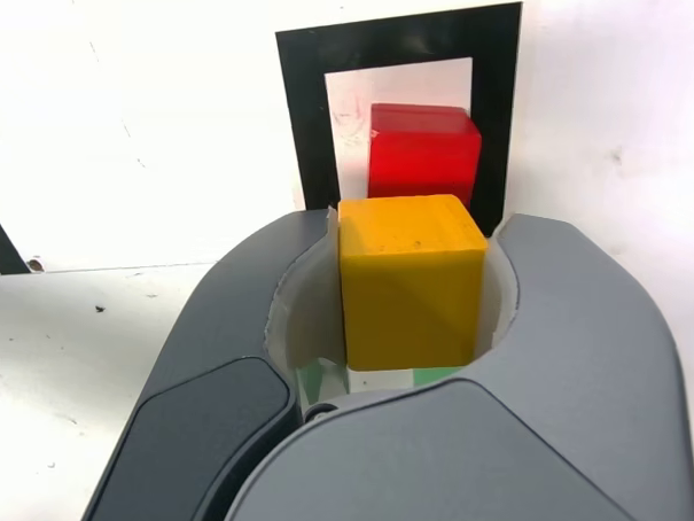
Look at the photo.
The camera is separated from the spot at [102, 24] by 182 mm.
Of the spot at [34, 271] and the spot at [31, 126], the one farther from the camera is the spot at [34, 271].
The spot at [107, 445] appears at a camera distance of 355 mm.
The actual distance between the spot at [107, 445] and the spot at [606, 214] is close to 387 mm.
The estimated depth of the spot at [22, 144] from the camera is 213 mm.
